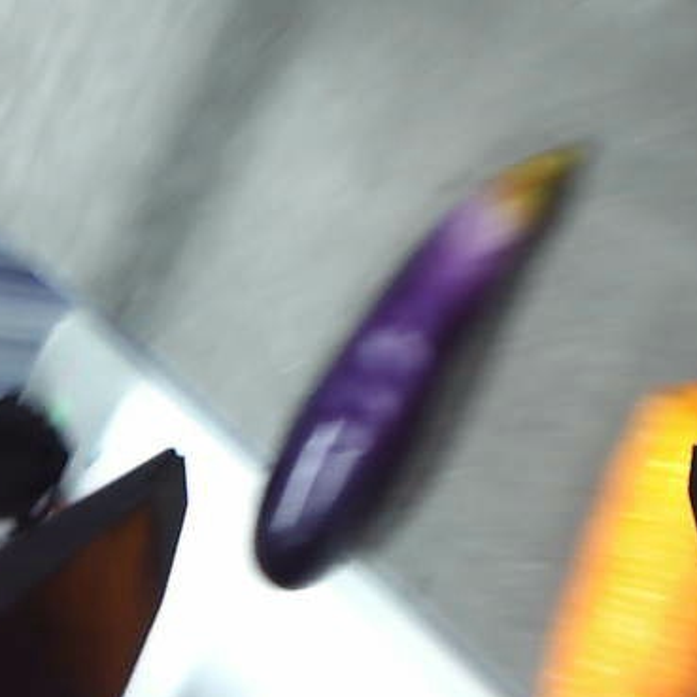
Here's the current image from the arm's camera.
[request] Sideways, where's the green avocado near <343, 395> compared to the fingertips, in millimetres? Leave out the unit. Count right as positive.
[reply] not in the image
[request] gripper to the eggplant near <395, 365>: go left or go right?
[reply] left
